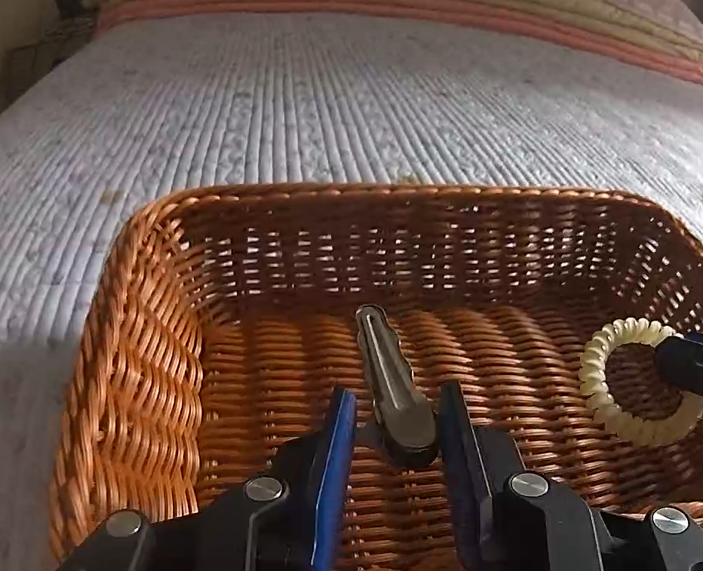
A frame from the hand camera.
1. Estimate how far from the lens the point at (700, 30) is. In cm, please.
It's 94.3 centimetres away.
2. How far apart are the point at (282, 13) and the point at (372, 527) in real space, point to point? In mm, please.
Just about 937 millimetres.
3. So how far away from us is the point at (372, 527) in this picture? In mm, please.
The point at (372, 527) sits about 148 millimetres away.
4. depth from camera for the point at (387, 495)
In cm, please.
Estimated at 15.7 centimetres.
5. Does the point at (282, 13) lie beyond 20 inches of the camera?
Yes.
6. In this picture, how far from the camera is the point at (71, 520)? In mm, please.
Its depth is about 93 millimetres.
